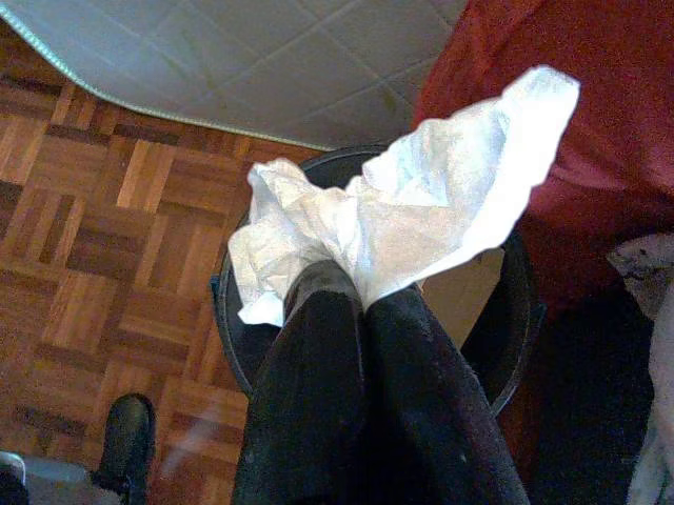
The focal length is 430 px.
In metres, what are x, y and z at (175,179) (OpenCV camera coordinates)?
(-0.269, -0.116, 0.704)

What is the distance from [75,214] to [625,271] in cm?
77.4

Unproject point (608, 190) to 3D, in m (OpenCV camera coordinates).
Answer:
(0.199, -0.043, 0.311)

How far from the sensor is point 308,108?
1.922 feet

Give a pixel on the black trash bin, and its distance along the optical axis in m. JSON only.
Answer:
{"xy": [521, 337], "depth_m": 0.384}

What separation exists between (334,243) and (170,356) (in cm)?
64.1

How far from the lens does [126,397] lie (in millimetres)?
635

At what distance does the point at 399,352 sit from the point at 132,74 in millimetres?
683

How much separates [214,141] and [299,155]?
148mm

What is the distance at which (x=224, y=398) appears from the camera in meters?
0.64

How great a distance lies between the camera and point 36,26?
0.55 m

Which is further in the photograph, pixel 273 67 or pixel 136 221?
pixel 136 221

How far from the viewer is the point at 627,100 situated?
19.5 centimetres

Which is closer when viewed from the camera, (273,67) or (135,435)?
(273,67)

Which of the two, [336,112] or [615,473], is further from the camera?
[336,112]

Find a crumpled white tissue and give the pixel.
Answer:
(411, 210)

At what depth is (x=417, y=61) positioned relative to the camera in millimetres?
448

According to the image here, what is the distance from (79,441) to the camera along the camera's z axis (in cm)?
63.3

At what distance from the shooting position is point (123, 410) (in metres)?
0.62
